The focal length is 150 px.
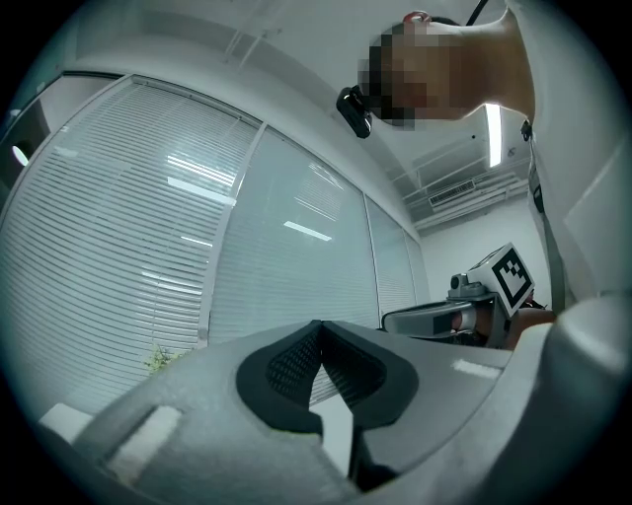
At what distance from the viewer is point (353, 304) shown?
882 millimetres

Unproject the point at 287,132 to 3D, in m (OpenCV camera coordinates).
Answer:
(-0.215, -0.879, 0.918)

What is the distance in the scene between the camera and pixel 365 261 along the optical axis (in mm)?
1111

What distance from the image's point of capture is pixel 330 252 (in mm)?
884

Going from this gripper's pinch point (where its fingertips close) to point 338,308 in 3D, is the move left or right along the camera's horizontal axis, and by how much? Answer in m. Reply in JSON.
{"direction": "right", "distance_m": 0.110}

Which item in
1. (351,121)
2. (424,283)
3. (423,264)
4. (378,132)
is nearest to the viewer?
(351,121)

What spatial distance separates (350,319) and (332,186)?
958 mm

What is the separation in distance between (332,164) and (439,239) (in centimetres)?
282.0

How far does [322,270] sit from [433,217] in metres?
2.903

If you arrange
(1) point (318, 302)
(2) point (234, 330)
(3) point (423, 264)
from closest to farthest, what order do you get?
(2) point (234, 330) < (1) point (318, 302) < (3) point (423, 264)

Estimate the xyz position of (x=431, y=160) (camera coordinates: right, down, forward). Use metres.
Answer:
(1.924, -1.542, 1.915)

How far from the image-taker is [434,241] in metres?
2.634

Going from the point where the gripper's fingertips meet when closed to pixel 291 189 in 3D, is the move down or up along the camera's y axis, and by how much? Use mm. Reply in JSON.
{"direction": "up", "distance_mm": 413}

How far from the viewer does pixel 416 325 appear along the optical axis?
0.143 m

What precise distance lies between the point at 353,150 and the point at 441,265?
2633 mm

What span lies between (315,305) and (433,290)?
9.254 feet

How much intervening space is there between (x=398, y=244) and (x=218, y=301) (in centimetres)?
191.5

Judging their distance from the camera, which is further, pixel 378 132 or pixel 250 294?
pixel 378 132

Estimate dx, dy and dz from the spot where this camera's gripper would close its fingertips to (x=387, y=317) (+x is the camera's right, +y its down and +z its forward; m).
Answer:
(0.081, 0.030, 0.059)

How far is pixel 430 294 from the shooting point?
238.7 cm

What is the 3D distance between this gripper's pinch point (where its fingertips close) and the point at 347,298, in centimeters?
80.8

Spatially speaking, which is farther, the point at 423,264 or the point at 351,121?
the point at 423,264

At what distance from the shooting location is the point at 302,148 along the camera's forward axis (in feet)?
3.312

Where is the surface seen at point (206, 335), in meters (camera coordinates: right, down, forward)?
(-0.355, 0.274, 0.377)

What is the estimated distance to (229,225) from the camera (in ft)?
1.796

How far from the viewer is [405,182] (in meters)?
2.540

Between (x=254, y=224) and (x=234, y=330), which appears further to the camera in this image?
(x=254, y=224)
